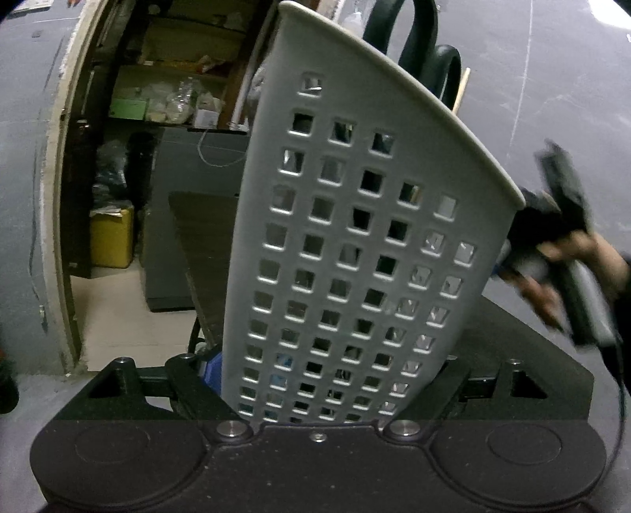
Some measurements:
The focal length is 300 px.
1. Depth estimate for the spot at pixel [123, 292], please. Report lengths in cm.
139
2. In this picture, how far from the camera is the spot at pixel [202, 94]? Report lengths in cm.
170
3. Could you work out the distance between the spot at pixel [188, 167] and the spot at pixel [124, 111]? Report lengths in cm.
93
